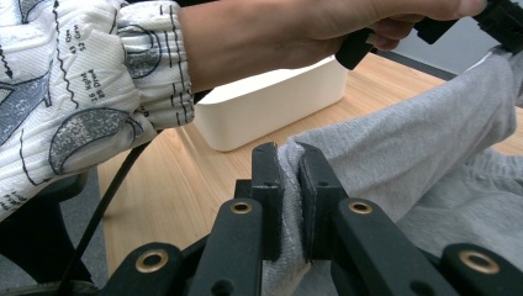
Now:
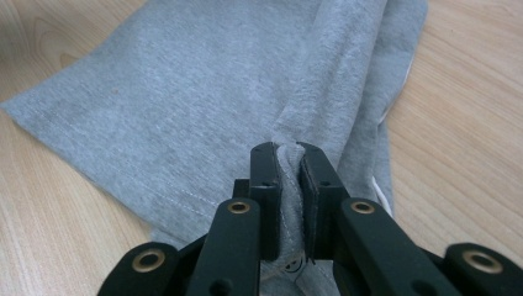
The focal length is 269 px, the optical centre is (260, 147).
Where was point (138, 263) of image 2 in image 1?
on the gripper
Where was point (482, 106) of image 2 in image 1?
out of view
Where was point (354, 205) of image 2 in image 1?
on the gripper
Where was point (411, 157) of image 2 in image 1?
out of view
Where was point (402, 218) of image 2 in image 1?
out of view
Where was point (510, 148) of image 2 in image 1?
out of view
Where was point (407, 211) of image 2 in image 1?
out of view
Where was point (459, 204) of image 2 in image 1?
out of view
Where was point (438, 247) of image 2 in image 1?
out of view
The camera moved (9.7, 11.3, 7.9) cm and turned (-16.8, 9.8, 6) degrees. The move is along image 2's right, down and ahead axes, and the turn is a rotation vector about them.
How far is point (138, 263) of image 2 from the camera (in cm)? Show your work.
Match in image 1: it moves with the camera, so can't triangulate
Depth by eye ≈ 5.5 cm
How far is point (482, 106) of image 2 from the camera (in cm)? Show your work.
Match in image 1: out of view, so can't triangulate
Depth by eye ≈ 16.8 cm
